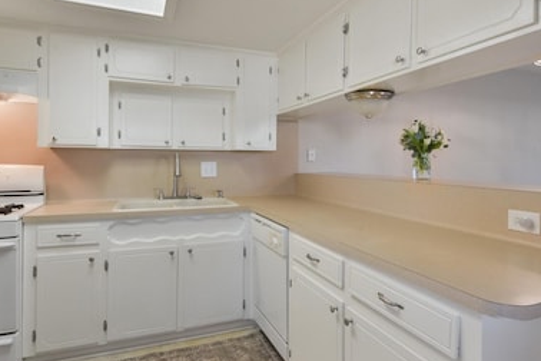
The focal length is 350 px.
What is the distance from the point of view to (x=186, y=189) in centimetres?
300

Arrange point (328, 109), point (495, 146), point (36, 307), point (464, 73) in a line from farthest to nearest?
point (495, 146), point (328, 109), point (36, 307), point (464, 73)

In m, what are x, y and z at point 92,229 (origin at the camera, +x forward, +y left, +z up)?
(2.25, 1.08, -0.29)

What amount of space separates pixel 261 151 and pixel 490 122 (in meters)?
3.02

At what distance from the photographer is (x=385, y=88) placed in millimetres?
1925

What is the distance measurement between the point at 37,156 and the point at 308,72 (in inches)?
79.8

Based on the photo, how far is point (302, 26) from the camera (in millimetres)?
2325

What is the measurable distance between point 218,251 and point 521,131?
4.19 metres

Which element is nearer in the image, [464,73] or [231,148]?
[464,73]

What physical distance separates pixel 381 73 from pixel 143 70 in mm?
1744

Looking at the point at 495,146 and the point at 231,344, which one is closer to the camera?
the point at 231,344

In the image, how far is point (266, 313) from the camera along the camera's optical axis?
2369 millimetres

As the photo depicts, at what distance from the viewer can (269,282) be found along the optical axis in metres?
2.29

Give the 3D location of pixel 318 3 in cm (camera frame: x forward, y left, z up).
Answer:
(197, -28, 103)

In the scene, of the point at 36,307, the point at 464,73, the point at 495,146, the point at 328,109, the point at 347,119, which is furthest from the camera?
the point at 495,146

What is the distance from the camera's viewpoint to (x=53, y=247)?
7.20ft

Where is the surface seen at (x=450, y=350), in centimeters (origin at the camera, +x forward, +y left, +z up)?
(94, -48, -45)

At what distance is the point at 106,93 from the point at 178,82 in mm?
496

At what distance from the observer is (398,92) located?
2.07m

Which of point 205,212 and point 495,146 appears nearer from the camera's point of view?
point 205,212

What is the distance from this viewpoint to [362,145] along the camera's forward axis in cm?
348

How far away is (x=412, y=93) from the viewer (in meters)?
3.69

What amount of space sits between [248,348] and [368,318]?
4.33ft
